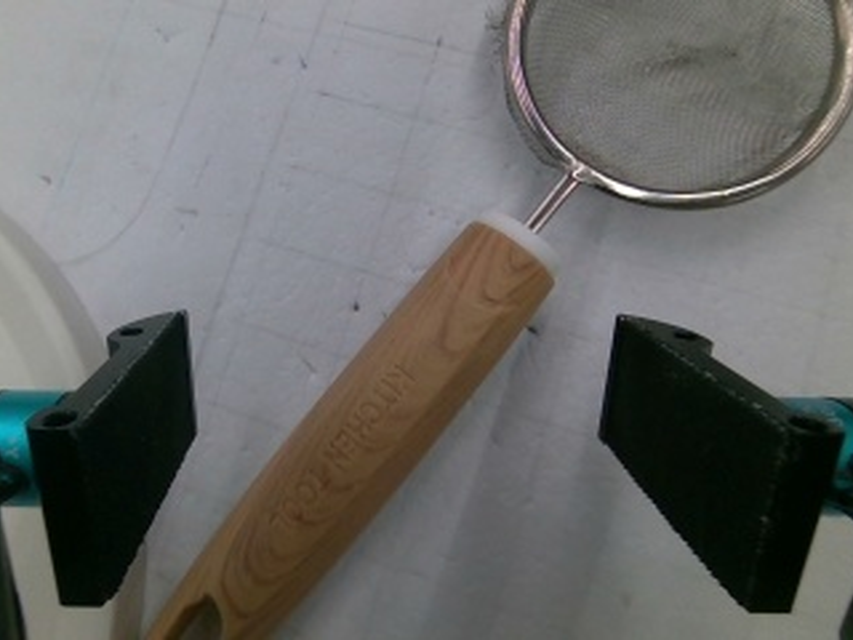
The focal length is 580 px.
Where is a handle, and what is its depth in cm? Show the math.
Position in the image: (342, 462)
Edge pixels: (310, 410), (399, 483)
Apparent span = √((399 - 310)² + (483 - 410)²) = 115 px
Actual span ≈ 2.2 cm
Depth = focal length × actual span / apparent span = 580 × 2.2 / 115 = 11.1 cm
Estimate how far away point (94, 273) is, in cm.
14.0
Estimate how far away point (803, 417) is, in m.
0.061
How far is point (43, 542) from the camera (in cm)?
10.4
